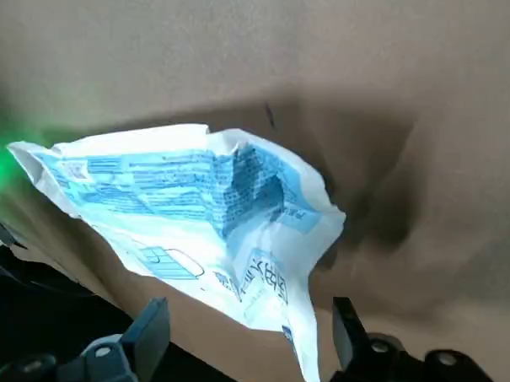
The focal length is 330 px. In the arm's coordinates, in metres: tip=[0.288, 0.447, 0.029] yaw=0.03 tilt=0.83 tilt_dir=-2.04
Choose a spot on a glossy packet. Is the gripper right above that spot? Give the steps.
Glossy packet: pixel (193, 214)
Spot straight below the gripper: (261, 290)
Offset right in the picture ≈ -0.032 m
Offset up in the picture ≈ 0.041 m
Picture right, in the arm's axes = (cos(yaw), sin(yaw)) = (cos(0.03), sin(0.03)) = (1.000, 0.030)
Picture up, in the arm's axes = (-sin(yaw), cos(yaw)) = (-0.030, 1.000)
Move = offset right × picture right + offset up × picture up = -0.032 × (1.000, 0.030) + 0.041 × (-0.030, 1.000) = (-0.033, 0.040) m
Goal = tip + move = (0.288, 0.447) + (-0.033, 0.040) = (0.255, 0.487) m
Length of the move = √((-0.033)² + 0.040²) = 0.052 m
Lined up (within 0.02 m)? 0.052 ≥ 0.02, so no
